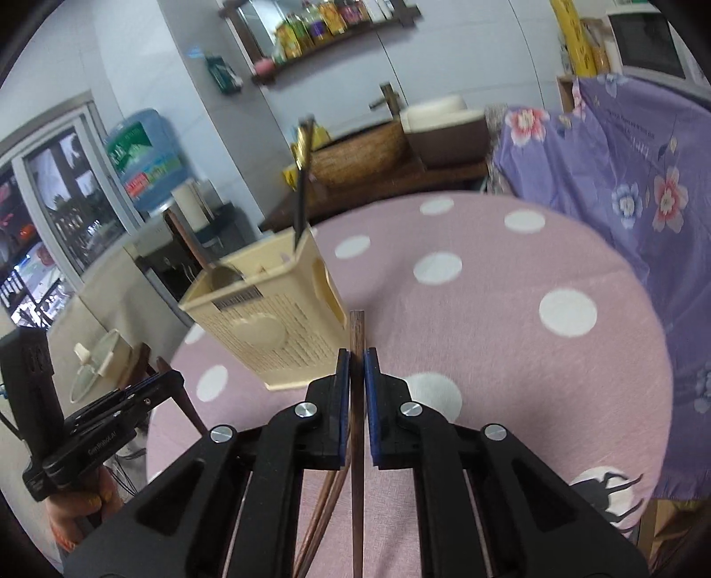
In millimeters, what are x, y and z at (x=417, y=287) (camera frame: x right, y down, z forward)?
(81, 1, 357)

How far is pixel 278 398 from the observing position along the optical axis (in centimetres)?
30.1

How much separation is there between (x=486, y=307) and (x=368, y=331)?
14.4 cm

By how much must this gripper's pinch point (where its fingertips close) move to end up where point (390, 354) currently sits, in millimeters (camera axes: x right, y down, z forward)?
(36, 37, 162)

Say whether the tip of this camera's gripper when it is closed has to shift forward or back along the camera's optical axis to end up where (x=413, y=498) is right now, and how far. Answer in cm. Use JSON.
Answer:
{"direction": "forward", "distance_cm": 3.6}

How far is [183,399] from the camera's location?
178 millimetres

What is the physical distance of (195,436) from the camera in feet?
0.949

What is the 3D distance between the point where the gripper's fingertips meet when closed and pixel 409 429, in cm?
5.7

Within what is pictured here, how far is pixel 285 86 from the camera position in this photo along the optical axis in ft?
3.139

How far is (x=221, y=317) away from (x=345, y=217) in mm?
470

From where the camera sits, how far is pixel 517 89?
0.742 metres

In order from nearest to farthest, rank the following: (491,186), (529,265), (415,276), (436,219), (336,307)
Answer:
(336,307) → (529,265) → (415,276) → (436,219) → (491,186)

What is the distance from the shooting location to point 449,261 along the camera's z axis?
371 mm

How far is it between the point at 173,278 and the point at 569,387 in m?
1.235

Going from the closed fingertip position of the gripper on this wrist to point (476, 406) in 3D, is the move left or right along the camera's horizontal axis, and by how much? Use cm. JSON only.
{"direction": "right", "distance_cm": 10.4}

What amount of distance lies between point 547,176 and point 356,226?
50.7 centimetres

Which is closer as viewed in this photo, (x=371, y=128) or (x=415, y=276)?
(x=415, y=276)

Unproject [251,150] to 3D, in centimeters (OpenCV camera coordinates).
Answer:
(-41.8, -54.5, 93.6)

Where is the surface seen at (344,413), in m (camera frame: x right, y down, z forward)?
(-0.004, 0.042, 0.084)

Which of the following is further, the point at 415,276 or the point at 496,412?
the point at 415,276

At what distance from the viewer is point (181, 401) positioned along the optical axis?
17.6cm

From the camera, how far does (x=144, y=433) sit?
1.547 feet

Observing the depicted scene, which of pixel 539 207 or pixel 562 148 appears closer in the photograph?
pixel 539 207

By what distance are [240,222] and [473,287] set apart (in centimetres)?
98.6

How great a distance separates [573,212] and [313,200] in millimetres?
799

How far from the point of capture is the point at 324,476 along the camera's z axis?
0.206m

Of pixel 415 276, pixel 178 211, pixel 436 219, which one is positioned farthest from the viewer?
pixel 178 211
